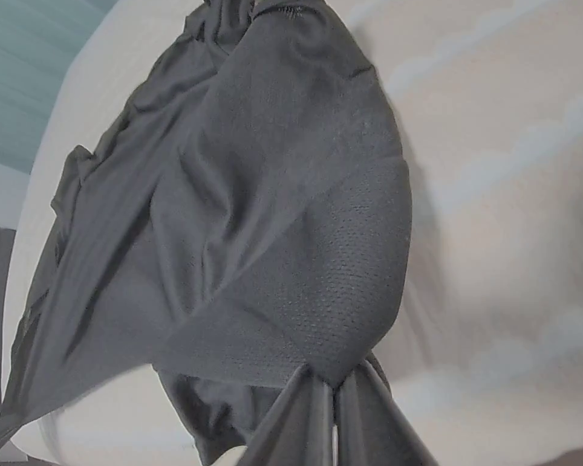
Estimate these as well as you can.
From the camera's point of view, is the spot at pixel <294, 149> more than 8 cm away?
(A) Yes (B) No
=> (A)
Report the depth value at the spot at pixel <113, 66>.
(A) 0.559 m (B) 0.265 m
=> (A)
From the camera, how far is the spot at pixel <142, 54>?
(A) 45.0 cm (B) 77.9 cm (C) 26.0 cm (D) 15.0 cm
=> (A)
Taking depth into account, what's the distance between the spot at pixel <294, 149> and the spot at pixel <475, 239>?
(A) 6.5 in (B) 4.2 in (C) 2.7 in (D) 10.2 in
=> (B)
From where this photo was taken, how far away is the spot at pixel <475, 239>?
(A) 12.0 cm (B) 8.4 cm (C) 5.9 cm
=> (A)
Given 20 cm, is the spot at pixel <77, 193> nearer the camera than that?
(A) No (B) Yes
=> (A)
